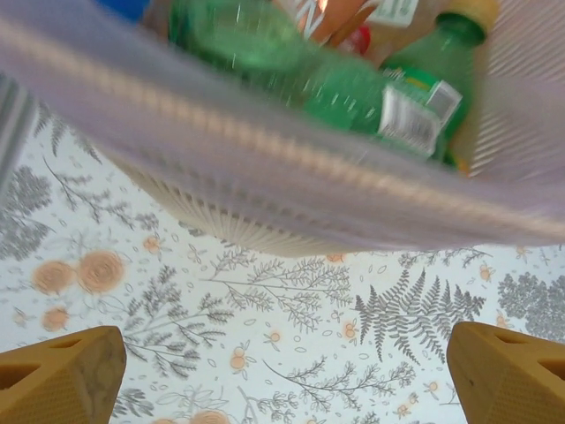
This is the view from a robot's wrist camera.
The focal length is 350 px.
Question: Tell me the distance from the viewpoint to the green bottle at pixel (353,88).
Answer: By my estimate, the green bottle at pixel (353,88) is 4.7 inches from the camera.

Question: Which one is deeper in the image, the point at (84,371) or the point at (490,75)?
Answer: Of the point at (490,75) and the point at (84,371), the one sitting further away is the point at (490,75).

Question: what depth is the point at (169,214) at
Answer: Relative to the camera, the point at (169,214) sits at a depth of 13.8 inches.

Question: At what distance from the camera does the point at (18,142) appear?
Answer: The depth of the point at (18,142) is 13.4 inches.

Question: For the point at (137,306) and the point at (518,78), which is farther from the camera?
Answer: Ranking the point at (137,306) and the point at (518,78) by depth, the farther comes out as the point at (137,306).

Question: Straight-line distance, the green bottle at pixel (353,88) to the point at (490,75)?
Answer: Between the green bottle at pixel (353,88) and the point at (490,75), the distance is 5.8 inches.

